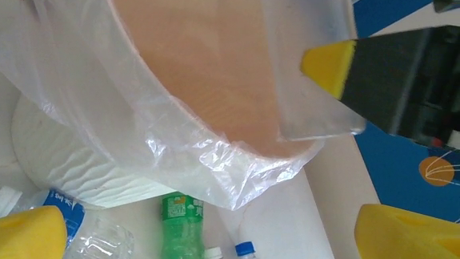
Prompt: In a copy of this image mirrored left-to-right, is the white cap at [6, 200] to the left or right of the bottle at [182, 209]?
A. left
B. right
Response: B.

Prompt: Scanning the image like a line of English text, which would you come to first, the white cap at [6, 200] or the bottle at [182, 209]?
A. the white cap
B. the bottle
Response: A.

